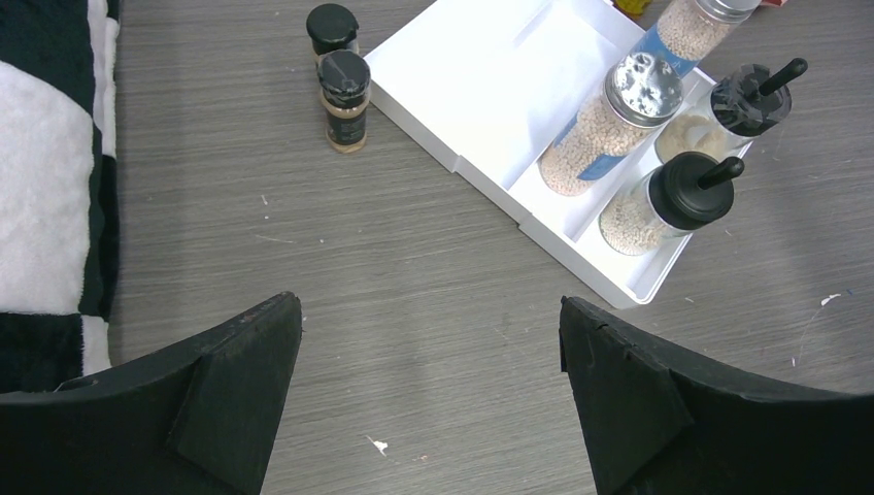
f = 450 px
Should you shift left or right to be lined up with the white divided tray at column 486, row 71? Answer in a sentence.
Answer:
To reach the white divided tray at column 486, row 71, the hand has to go right.
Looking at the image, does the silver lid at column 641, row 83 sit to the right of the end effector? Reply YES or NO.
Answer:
YES
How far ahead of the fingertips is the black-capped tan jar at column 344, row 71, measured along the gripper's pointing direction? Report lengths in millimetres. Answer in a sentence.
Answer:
Along the tool axis, the black-capped tan jar at column 344, row 71 sits beyond the tool tip by 245 millimetres.
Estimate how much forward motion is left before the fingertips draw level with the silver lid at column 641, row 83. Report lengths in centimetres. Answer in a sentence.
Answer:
The axial distance from the jaws to the silver lid at column 641, row 83 is 21.8 centimetres.
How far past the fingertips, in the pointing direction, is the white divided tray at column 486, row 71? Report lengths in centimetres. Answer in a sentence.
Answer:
For the fingertips to be even with the white divided tray at column 486, row 71, the arm must advance 38.1 centimetres.
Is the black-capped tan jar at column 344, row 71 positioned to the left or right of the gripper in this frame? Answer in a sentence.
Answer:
With respect to the fingers, the black-capped tan jar at column 344, row 71 is located on the left.
